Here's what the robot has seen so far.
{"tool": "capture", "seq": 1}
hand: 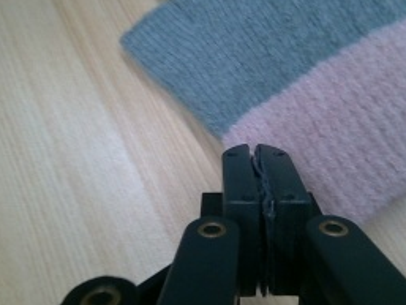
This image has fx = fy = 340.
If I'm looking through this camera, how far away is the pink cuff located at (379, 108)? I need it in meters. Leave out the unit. 0.108
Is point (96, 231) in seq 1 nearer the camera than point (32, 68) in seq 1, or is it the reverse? point (96, 231) in seq 1
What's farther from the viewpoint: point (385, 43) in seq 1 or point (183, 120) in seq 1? point (183, 120) in seq 1
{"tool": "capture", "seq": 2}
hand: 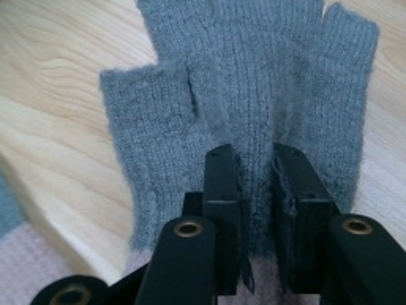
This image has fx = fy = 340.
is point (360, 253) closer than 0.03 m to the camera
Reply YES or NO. NO
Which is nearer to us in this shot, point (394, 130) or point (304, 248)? point (304, 248)
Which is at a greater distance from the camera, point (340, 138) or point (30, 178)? point (30, 178)
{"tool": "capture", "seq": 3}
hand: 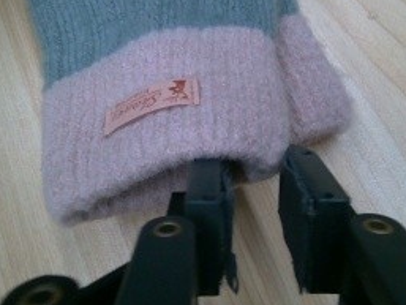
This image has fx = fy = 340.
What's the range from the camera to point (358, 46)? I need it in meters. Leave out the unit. 0.142
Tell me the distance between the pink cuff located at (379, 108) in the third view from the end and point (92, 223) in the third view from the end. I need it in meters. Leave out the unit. 0.112
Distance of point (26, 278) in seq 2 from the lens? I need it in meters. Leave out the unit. 0.190
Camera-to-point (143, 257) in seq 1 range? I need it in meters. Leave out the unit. 0.127
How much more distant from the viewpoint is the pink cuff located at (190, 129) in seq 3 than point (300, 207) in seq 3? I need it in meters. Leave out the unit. 0.020
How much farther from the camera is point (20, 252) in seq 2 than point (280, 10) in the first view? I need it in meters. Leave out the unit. 0.063
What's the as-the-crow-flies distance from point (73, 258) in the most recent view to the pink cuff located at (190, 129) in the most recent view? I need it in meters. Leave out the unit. 0.077
